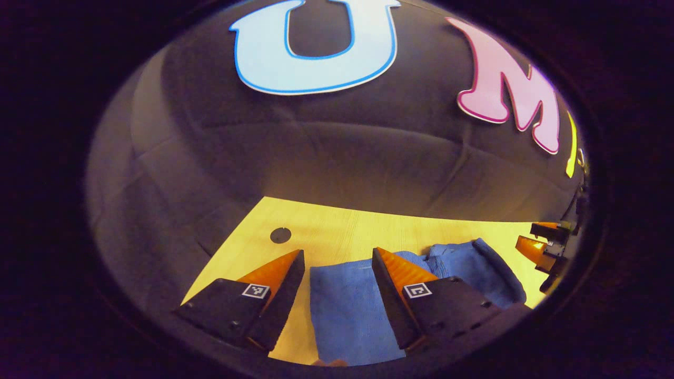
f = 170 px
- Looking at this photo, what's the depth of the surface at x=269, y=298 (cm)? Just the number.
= 6.9
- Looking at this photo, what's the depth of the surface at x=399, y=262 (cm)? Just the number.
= 11.1
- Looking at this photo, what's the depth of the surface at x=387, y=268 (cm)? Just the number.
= 10.6
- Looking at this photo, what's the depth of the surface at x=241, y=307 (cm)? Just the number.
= 5.2
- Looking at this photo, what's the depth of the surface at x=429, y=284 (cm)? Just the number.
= 7.1
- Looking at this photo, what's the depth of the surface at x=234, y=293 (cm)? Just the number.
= 6.1
